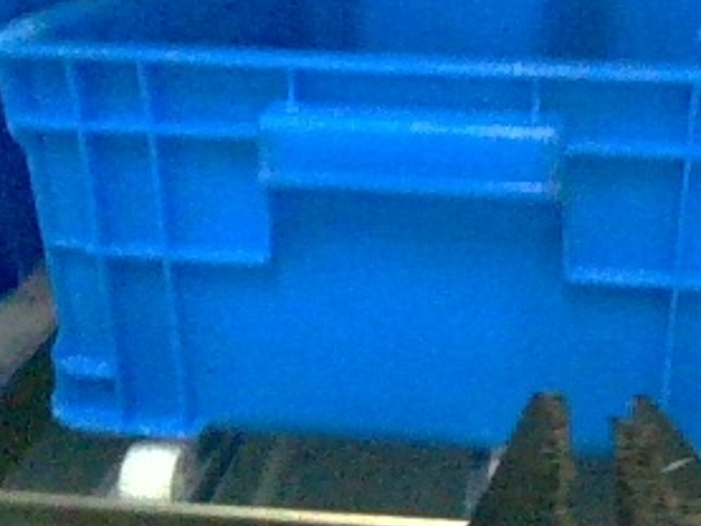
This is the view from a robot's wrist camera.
Operator: How far into the scene is the surface at (41, 54), counting from the camera? Give it in centimetres.
Robot: 36cm
Operator: depth of the surface at (590, 238)
Give it in centimetres.
Robot: 35cm
Operator: Of the two, the surface at (97, 292) and the surface at (411, 122), which is closest to the camera?
Robot: the surface at (411, 122)
Operator: the surface at (125, 195) or the surface at (638, 152) nearer to camera
Robot: the surface at (638, 152)
Operator: How far is the surface at (446, 183) from me, looking through this camera? Give it in centimetres.
Robot: 34cm
